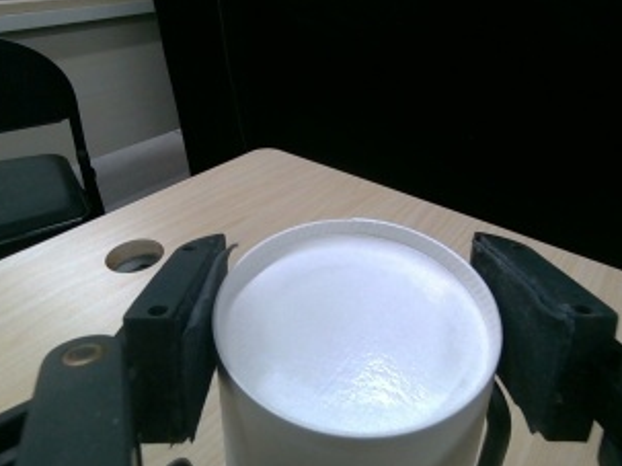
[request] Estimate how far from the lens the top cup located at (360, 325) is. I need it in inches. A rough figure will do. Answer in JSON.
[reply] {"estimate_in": 3}
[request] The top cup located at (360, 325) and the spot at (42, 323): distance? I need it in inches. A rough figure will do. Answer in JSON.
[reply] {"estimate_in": 13}
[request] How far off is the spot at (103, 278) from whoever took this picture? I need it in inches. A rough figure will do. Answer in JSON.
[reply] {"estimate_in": 14}
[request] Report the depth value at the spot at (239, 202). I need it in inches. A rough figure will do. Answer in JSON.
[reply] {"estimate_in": 19}
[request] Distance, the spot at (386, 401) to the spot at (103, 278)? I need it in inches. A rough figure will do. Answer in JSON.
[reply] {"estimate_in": 14}
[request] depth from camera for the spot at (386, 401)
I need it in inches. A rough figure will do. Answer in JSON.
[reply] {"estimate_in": 3}
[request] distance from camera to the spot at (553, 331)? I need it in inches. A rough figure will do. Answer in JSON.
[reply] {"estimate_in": 3}
